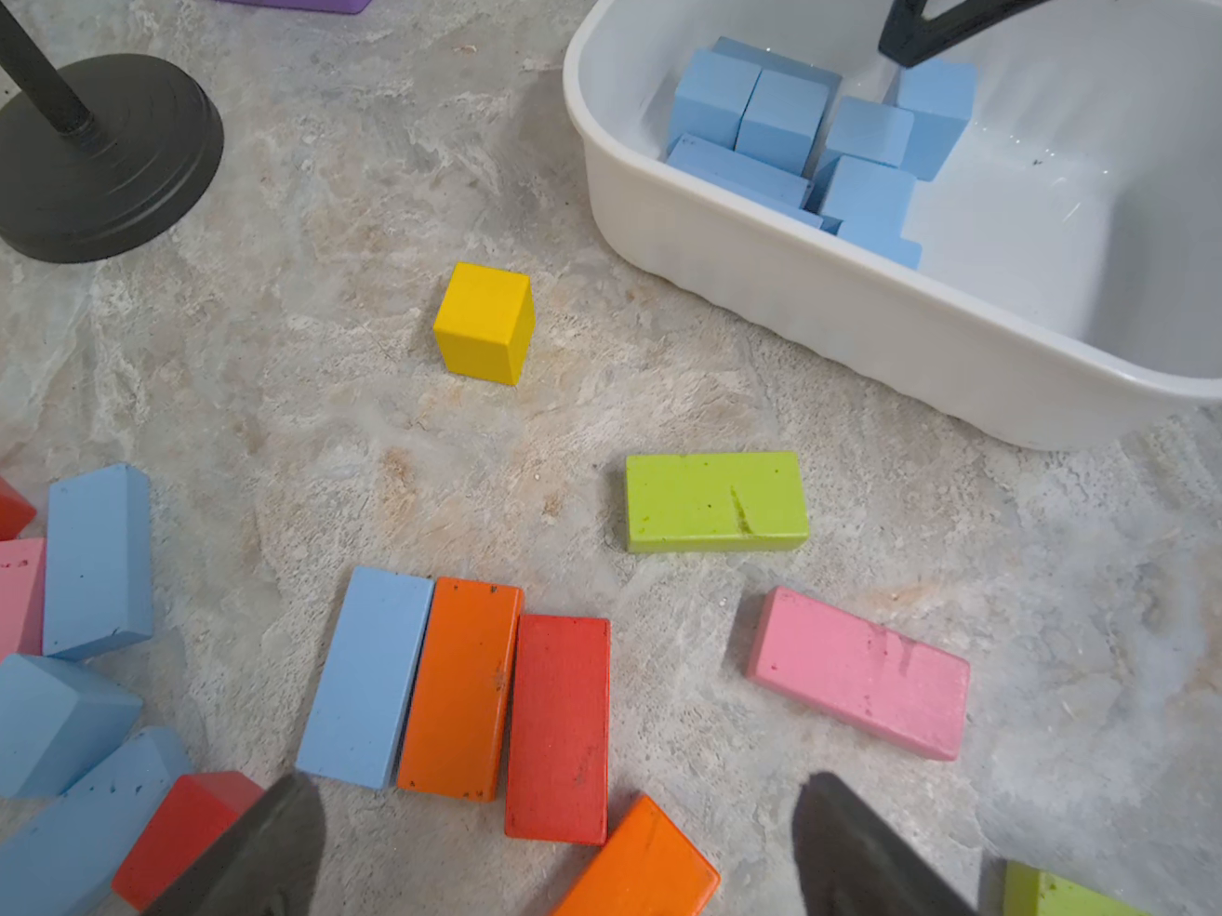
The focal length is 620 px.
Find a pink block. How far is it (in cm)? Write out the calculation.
Position in the image: (830, 658)
Opposite edges: (844, 721), (882, 627)
Apparent span = √((882 - 844)² + (721 - 627)²) = 101 px
Actual span ≈ 2.9 cm
Distance from the camera = focal length × actual span / apparent span = 620 × 2.9 / 101 = 17.8 cm
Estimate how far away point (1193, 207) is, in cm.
23.2
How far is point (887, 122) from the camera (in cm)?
24.3
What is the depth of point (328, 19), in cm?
33.2
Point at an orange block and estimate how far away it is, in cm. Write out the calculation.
Position in the image: (452, 748)
Opposite edges: (416, 682), (509, 695)
Apparent span = √((509 - 416)² + (695 - 682)²) = 94 px
Actual span ≈ 2.9 cm
Distance from the camera = focal length × actual span / apparent span = 620 × 2.9 / 94 = 19.1 cm
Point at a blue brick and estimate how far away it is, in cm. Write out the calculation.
Position in the image: (347, 744)
Opposite edges: (324, 665), (412, 686)
Apparent span = √((412 - 324)² + (686 - 665)²) = 90 px
Actual span ≈ 2.8 cm
Distance from the camera = focal length × actual span / apparent span = 620 × 2.8 / 90 = 19.3 cm
